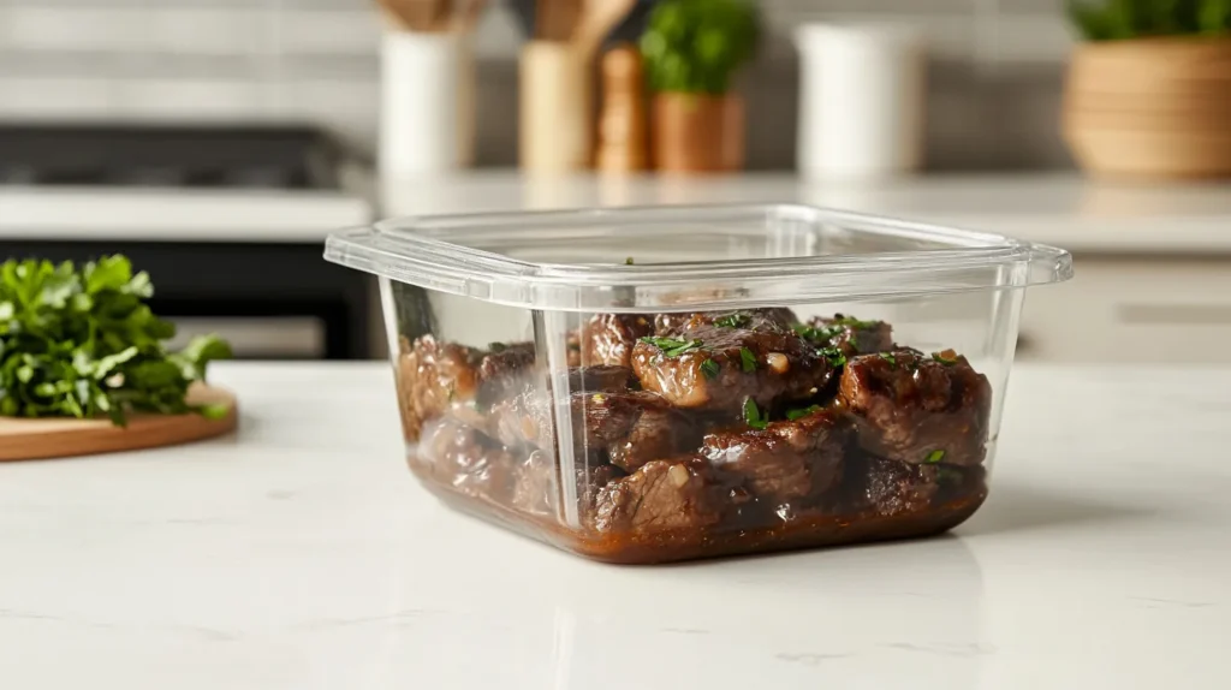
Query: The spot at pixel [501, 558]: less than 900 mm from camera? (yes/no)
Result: yes
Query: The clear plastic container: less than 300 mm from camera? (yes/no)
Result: no
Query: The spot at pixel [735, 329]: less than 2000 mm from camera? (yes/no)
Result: yes
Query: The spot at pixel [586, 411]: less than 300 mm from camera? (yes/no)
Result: no
